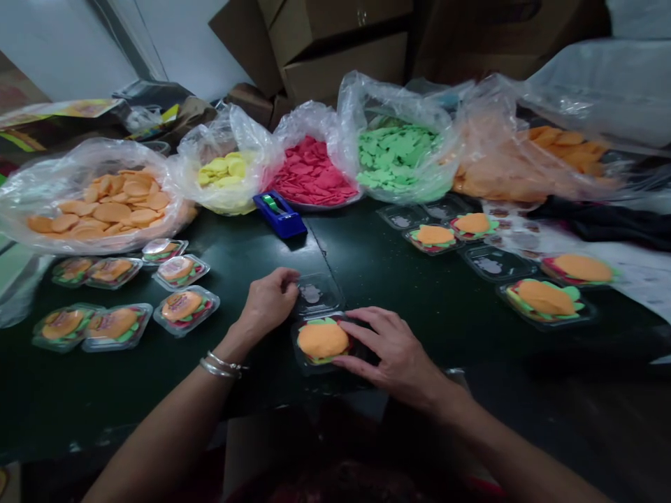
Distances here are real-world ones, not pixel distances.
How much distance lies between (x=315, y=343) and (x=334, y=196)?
0.404m

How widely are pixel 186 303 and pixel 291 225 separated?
262 mm

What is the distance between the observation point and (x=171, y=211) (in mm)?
438

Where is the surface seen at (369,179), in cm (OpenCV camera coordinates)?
(7.5, -21.8, 51.6)

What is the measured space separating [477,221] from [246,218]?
0.518 meters

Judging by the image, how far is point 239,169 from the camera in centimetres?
59.5

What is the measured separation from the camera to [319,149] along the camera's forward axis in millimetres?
639

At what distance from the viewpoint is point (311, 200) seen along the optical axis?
20.44 inches

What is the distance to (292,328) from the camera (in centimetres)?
29.7

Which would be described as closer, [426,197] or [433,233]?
[433,233]

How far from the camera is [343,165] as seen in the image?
0.525 meters

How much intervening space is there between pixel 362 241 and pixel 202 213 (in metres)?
0.433

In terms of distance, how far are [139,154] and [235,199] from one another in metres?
0.287

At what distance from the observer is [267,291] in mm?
277

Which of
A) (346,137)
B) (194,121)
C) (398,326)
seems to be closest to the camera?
(398,326)

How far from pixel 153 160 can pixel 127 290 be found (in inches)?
16.58

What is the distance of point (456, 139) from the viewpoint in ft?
1.665

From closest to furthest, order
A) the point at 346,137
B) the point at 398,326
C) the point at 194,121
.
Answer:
the point at 398,326 → the point at 346,137 → the point at 194,121

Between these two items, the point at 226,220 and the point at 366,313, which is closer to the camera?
the point at 366,313

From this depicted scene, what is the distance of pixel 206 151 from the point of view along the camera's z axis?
23.55 inches

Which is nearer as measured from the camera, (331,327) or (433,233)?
(331,327)

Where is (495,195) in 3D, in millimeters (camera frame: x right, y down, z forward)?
(353, -165, 551)

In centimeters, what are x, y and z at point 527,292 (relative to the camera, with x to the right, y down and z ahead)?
(25.6, 7.4, 34.0)
